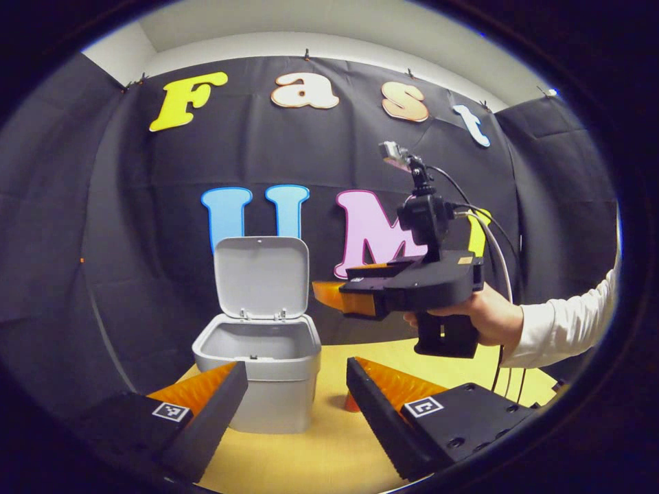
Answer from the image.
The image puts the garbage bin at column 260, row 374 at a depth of 27.2 centimetres.
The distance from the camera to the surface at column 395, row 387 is 9.6 centimetres.
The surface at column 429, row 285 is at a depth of 15.0 centimetres.
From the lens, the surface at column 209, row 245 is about 61.5 centimetres away.
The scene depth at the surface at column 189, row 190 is 57.1 centimetres.
